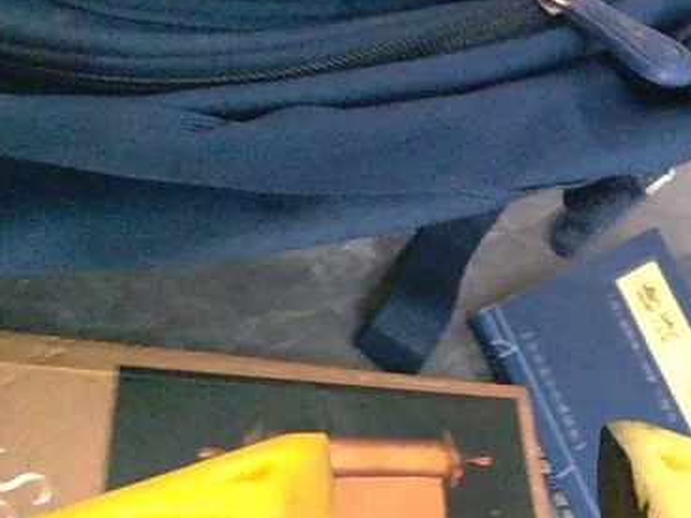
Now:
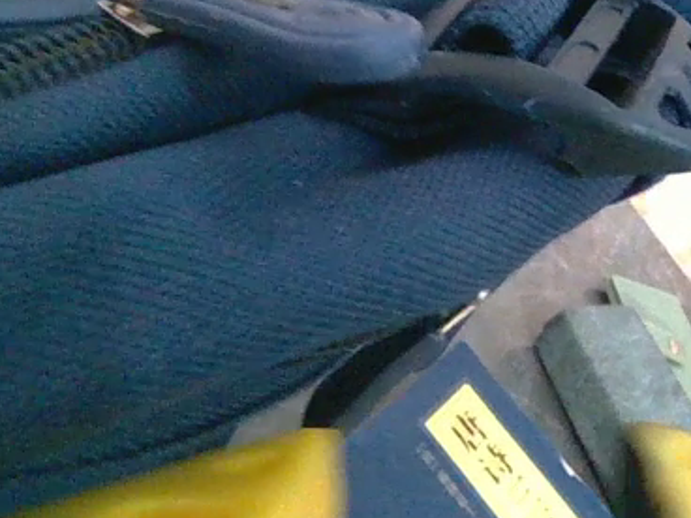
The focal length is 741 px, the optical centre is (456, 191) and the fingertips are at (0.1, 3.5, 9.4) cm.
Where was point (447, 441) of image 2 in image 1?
[631, 299]
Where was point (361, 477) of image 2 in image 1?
[566, 302]
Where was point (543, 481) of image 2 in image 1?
out of view
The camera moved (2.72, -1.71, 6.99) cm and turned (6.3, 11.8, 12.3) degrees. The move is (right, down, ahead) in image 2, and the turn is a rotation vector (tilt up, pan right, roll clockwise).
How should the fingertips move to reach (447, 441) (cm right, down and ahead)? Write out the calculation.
In image 1: (631, 299)
Lens distortion: small
With the camera's turn undone = (631, 299) rotated by (-6.3, -11.8, -12.3) degrees = (505, 355)
Parallax in y = 355 − 441 = -86 px
Pixels from centre = 355 − 191 = 164 px
Depth = (focal length × move down − pixels from centre × move ahead) / parallax = (741 × (-1.71) − 164 × 6.99) / (-86) = (-1267.11 − 1146.36) / (-86) = -2413.47 / (-86) = 28.1 cm
Right of the camera = (x − centre x) × depth / focal length = (447 − 456) × 28.1 / 741 = -0.3 cm
Down from the camera = (y − centre y) × depth / focal length = (441 − 191) × 28.1 / 741 = 9.5 cm
Offset = (right, down, depth) − fingertips = (-0.3, 9.5, 28.1) − (0.1, 3.5, 9.4) = (-0.4, 6.0, 18.7) cm
Between the fingers? no
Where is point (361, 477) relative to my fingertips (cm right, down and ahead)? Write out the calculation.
In image 1: (566, 302)
Lens distortion: small
With the camera's turn undone = (566, 302) rotated by (-6.3, -11.8, -12.3) degrees = (444, 375)
Parallax in y = 375 − 477 = -102 px
Pixels from centre = 375 − 191 = 184 px
Depth = (focal length × move down − pixels from centre × move ahead) / parallax = (741 × (-1.71) − 184 × 6.99) / (-102) = (-1267.11 − 1286.16) / (-102) = -2553.27 / (-102) = 25.0 cm
Right of the camera = (x − centre x) × depth / focal length = (361 − 456) × 25.0 / 741 = -3.2 cm
Down from the camera = (y − centre y) × depth / focal length = (477 − 191) × 25.0 / 741 = 9.6 cm
Offset = (right, down, depth) − fingertips = (-3.2, 9.6, 25.0) − (0.1, 3.5, 9.4) = (-3.3, 6.1, 15.6) cm
Between the fingers? no
